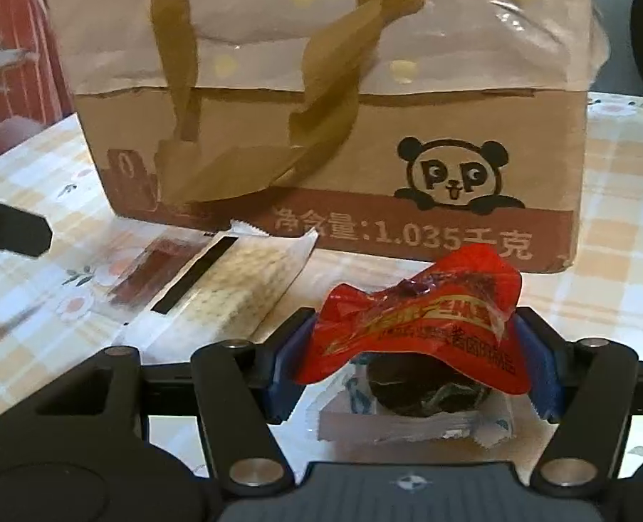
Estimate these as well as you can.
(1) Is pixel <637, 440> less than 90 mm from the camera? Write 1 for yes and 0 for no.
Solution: 0
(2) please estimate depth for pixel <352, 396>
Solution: approximately 177 mm
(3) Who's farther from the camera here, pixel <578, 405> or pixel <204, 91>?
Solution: pixel <204, 91>
